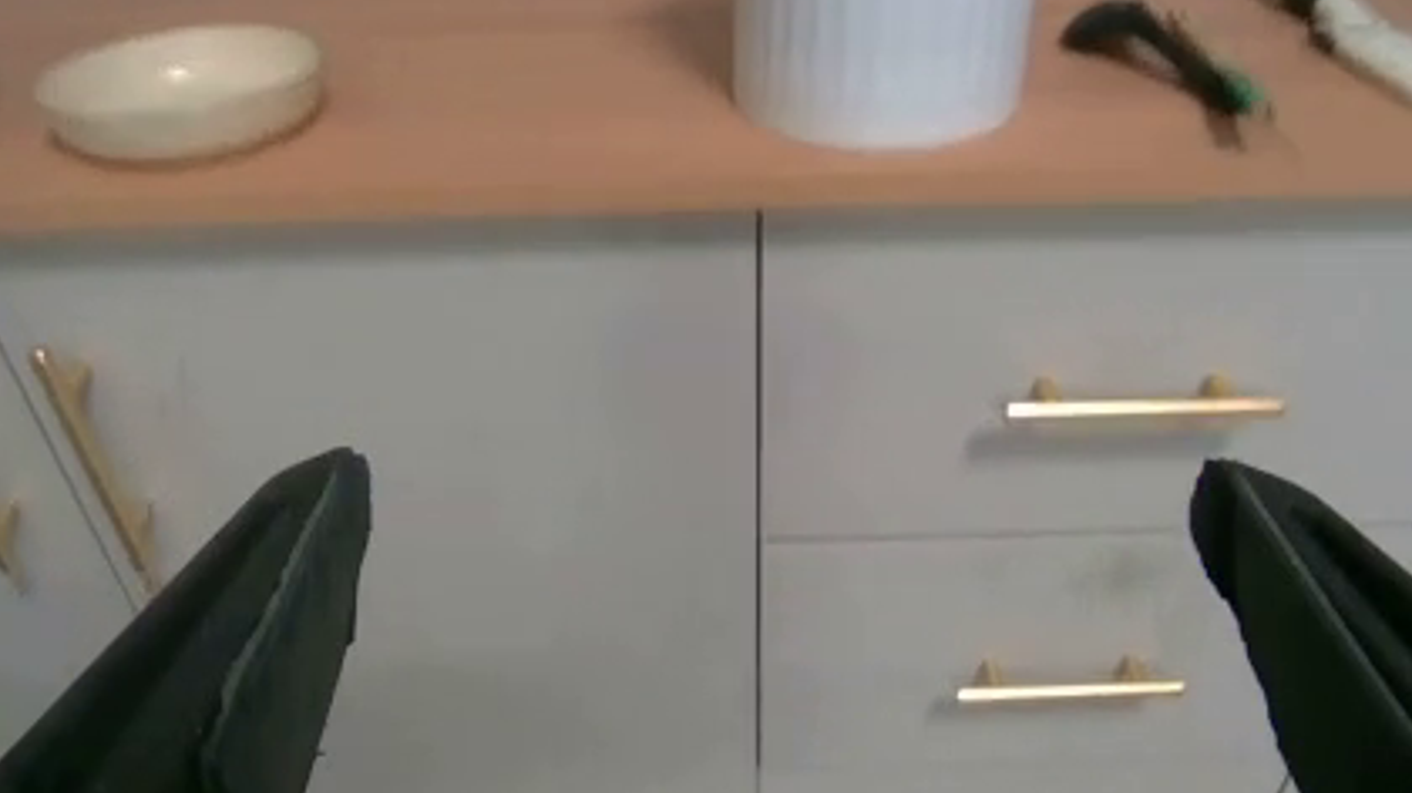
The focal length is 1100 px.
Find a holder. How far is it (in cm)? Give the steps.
Position in the image: (889, 11)
Edges: (734, 31), (1030, 31)
Size in pixels = 1030 - 734 = 296 px
Physical size: about 13.4 cm
Distance = focal length * physical size / size in pixels = 1100 * 13.4 / 296 = 49.8 cm
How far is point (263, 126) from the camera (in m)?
0.510
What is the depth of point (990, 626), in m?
0.689
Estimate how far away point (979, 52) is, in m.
0.476
